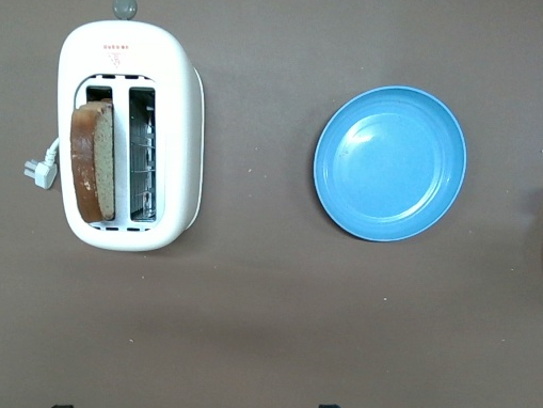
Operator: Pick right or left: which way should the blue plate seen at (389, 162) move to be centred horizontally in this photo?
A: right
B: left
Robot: B
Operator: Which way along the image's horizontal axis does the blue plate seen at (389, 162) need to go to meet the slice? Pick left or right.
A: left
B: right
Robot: A
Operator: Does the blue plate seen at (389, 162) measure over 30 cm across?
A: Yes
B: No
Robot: B
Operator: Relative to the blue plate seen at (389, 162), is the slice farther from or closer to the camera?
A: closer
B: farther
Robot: A
